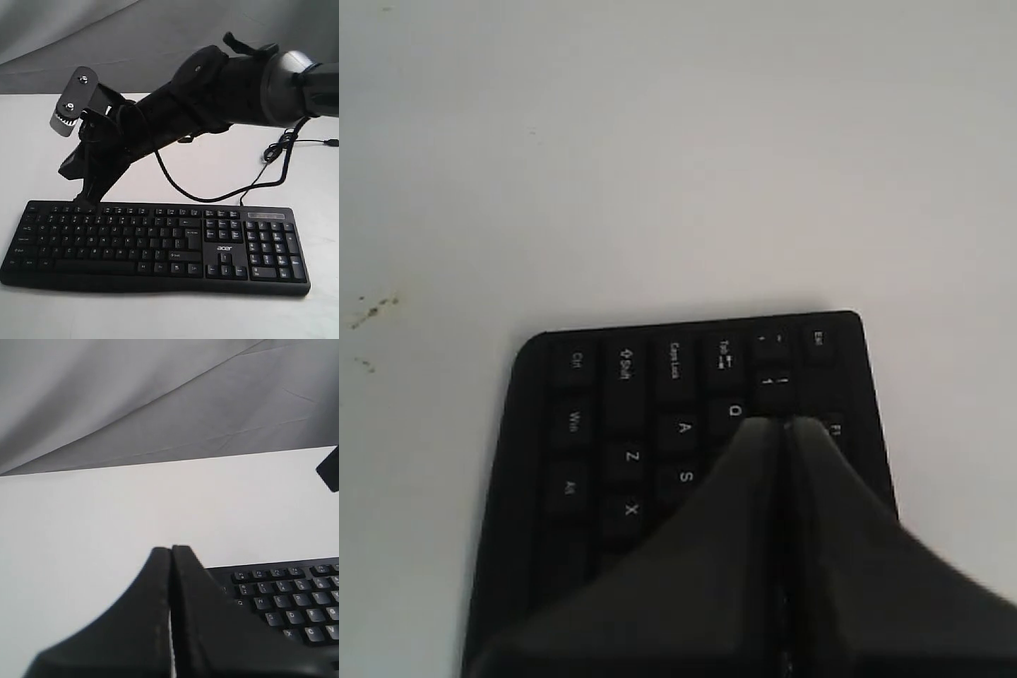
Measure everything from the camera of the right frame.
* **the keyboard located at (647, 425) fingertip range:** 15 cm
